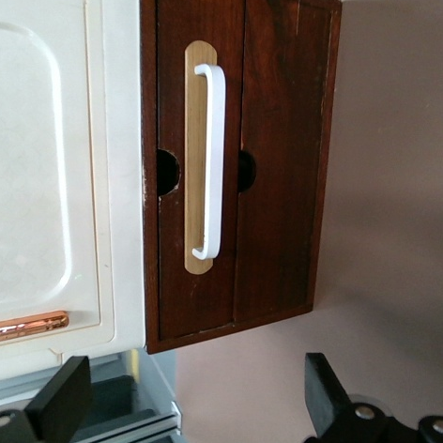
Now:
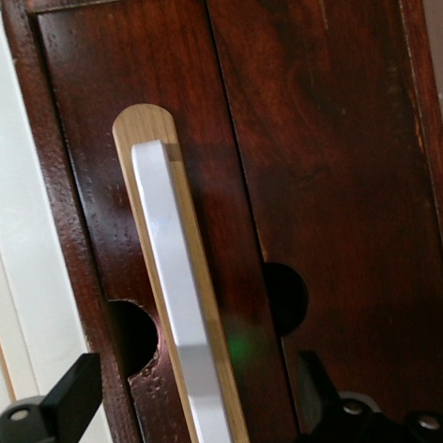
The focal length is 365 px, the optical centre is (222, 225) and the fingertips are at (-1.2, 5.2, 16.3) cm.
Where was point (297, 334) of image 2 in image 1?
[247, 193]
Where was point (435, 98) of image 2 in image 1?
[332, 89]
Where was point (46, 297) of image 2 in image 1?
[126, 137]
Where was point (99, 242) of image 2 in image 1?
[162, 113]
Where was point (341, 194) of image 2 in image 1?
[282, 125]
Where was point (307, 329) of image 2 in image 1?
[251, 192]
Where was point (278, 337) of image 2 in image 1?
[237, 192]
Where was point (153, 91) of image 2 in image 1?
[209, 36]
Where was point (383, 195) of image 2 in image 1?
[300, 132]
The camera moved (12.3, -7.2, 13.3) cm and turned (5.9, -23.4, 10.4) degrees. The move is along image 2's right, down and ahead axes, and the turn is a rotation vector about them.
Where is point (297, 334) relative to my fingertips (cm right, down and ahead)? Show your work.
Same point in image 1: (247, 193)
Lens distortion: small
Corrected for the turn = (247, 193) rotated by (-5.9, 23.4, -10.4) degrees = (405, 210)
Shift in y = 210 - 334 = -124 px
Pixels from centre = 210 - 225 = -15 px
Depth = (focal length · move down - pixels from centre · move ahead) / shift = (365 · (-7.2) - (-15) · 13.3) / (-124) = (-2628 - (-199.5)) / (-124) = -2428.5 / (-124) = 19.6 cm
Right of the camera = (x - centre x) · depth / focal length = (297 - 222) · 19.6 / 365 = 4.0 cm
Down from the camera = (y - centre y) · depth / focal length = (334 - 225) · 19.6 / 365 = 5.9 cm
Offset = (right, down, depth) - fingertips = (4.0, 5.9, 19.6) - (-1.2, 5.2, 16.3) = (5.2, 0.7, 3.3) cm
Would the fingertips close on that exact spot? no
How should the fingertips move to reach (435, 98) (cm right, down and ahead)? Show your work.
Same point in image 1: (332, 89)
Lens distortion: small
Corrected for the turn = (332, 89) rotated by (-5.9, 23.4, -10.4) degrees = (488, 70)
Shift in x = 488 - 435 = 53 px
Pixels from centre = 488 - 222 = 266 px
Depth = (focal length · move right - pixels from centre · move ahead) / shift = (365 · 12.3 - 266 · 13.3) / 53 = (4489.5 - 3537.8) / 53 = 951.7 / 53 = 18.0 cm
Right of the camera = (x - centre x) · depth / focal length = (435 - 222) · 18.0 / 365 = 10.5 cm
Down from the camera = (y - centre y) · depth / focal length = (98 - 225) · 18.0 / 365 = -6.3 cm
Offset = (right, down, depth) - fingertips = (10.5, -6.3, 18.0) - (-1.2, 5.2, 16.3) = (11.7, -11.5, 1.7) cm
Would the fingertips close on that exact spot? no
